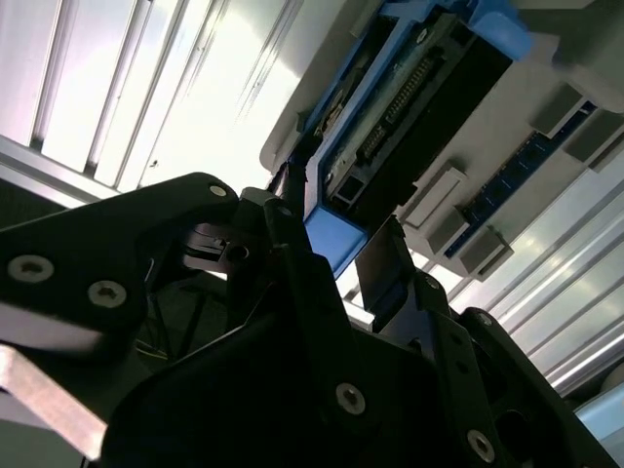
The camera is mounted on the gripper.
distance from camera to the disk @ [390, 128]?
Looks like 12.0 cm.
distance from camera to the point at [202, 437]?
Looks like 5.6 cm.
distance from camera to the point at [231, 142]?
Looks like 28.3 cm.
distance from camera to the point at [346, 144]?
Looks like 14.0 cm.
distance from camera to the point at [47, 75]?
Looks like 25.9 cm.
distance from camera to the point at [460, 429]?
Looks like 6.7 cm.
